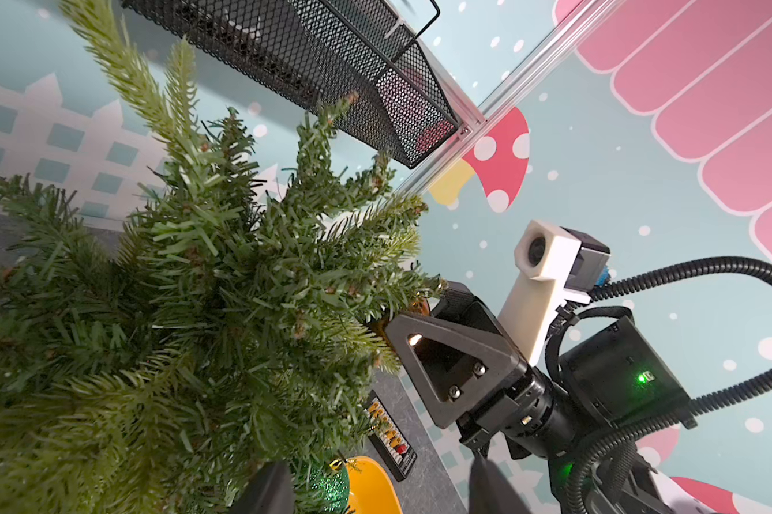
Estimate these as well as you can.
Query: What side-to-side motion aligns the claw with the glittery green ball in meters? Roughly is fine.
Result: Left 0.03 metres
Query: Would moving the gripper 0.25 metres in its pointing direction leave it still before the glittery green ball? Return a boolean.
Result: False
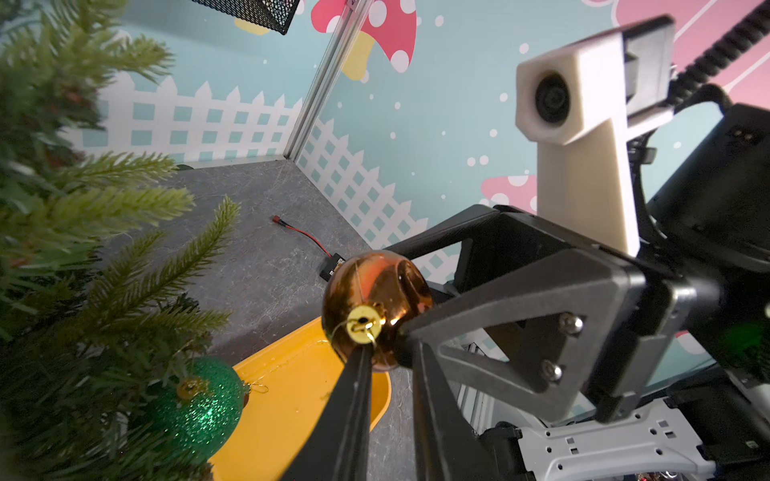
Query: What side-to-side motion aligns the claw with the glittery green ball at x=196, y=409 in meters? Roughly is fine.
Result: Left 0.11 metres
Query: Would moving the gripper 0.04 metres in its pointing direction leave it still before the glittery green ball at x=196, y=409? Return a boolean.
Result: False
